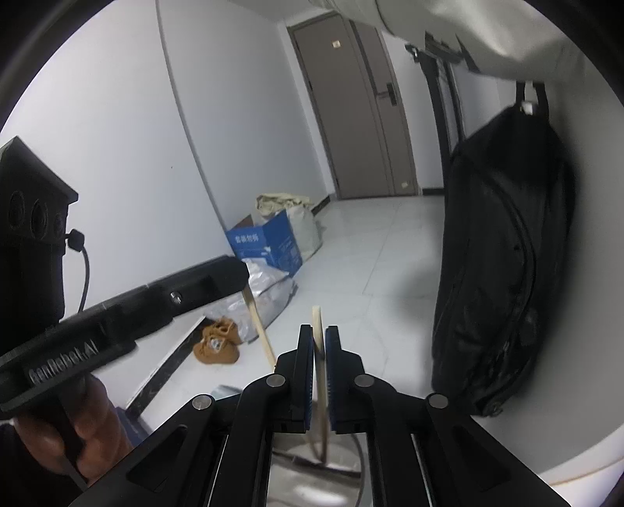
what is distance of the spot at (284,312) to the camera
117.0 cm
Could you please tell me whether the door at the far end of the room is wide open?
No, it looks closed.
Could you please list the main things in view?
In view are black gripper jaws, a hand holding a black device, thin wooden sticks, a blue box, bags, brown shoes, a black bag hanging on the right, and a grey-brown door.
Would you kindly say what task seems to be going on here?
A gripper seems to be picking up or placing thin, pale wooden sticks at a light-coloured container.
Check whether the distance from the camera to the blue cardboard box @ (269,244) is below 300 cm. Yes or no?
yes
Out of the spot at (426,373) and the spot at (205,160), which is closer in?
the spot at (426,373)
